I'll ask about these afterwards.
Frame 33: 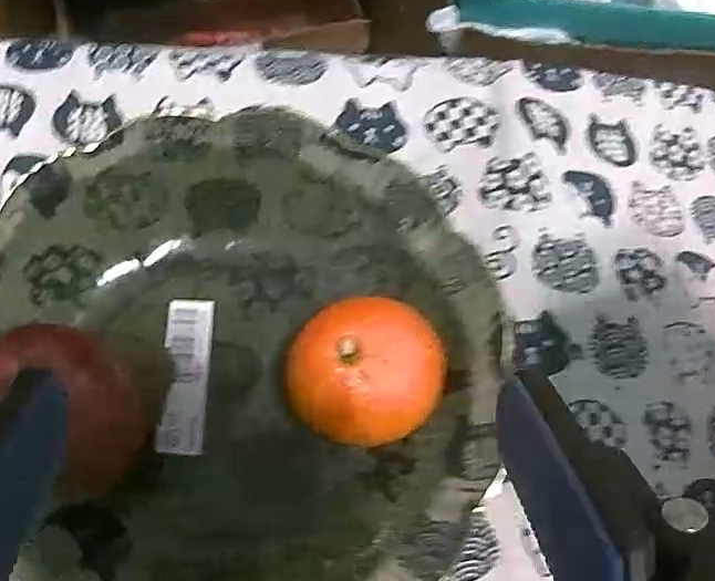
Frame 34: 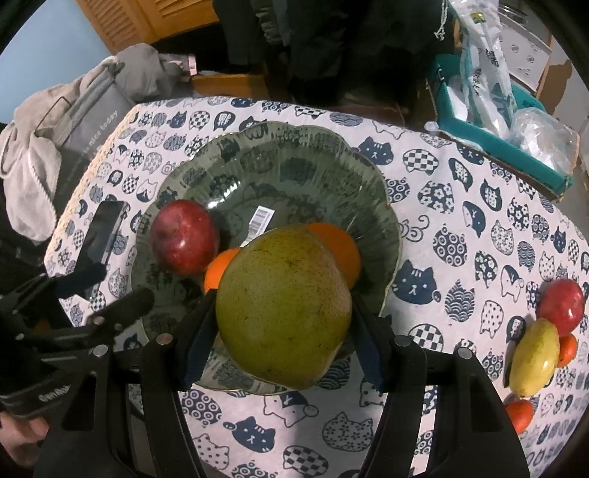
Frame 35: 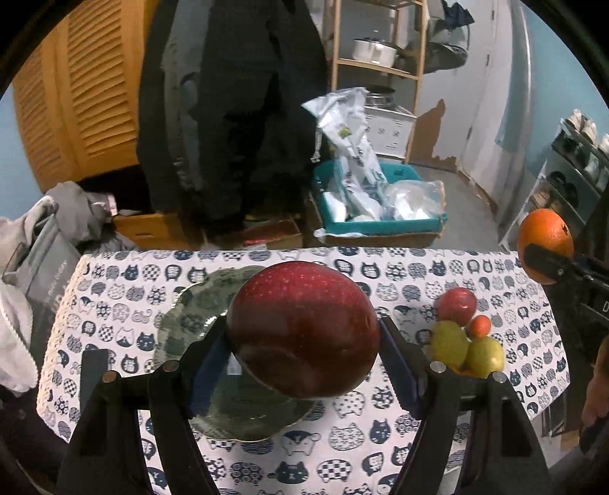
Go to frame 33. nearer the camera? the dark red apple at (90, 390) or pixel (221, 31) dark red apple at (90, 390)
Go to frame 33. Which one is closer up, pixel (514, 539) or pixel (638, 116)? pixel (514, 539)
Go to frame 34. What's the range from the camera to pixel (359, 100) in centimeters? 60.7
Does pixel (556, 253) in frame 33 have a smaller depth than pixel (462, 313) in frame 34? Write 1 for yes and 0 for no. 0
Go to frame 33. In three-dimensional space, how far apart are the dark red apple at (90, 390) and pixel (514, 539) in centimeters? 18.4
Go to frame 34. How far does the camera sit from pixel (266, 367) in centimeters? 7.9
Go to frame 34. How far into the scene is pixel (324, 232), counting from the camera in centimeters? 16.5
